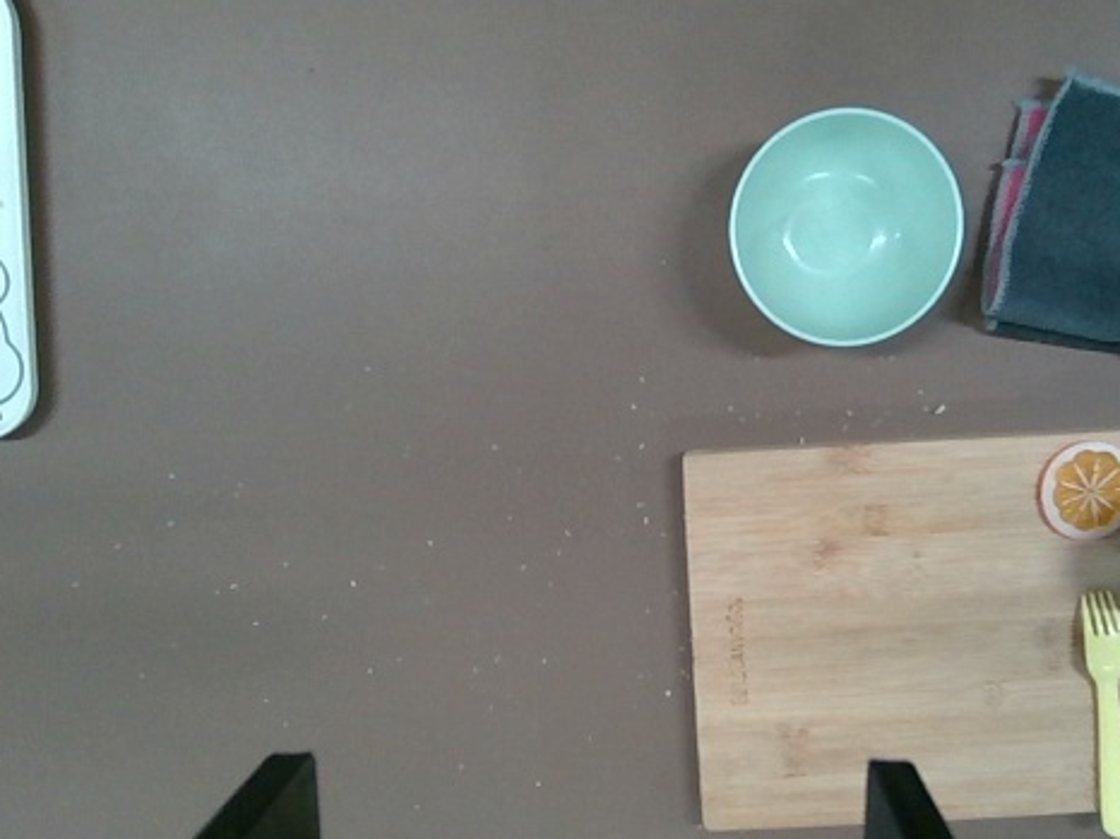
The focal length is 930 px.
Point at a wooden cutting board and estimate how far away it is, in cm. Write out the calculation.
Location: (883, 590)
Opposite edges: (966, 440), (984, 815)
Size in pixels = sqrt((984 - 966)**2 + (815 - 440)**2) = 375 px
Real size ~ 23.4 cm
Depth = focal length * real size / size in pixels = 930 * 23.4 / 375 = 58.0 cm
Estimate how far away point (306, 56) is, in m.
0.52
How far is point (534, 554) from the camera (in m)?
0.56
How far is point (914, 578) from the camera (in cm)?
54.5
